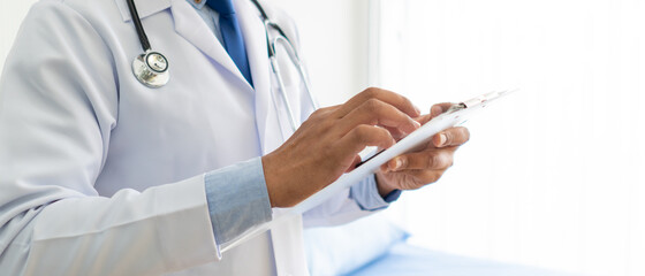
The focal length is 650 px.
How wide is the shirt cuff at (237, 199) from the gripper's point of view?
77 mm

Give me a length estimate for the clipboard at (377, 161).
332 mm

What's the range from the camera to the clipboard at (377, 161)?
618 mm

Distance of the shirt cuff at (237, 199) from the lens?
573 mm

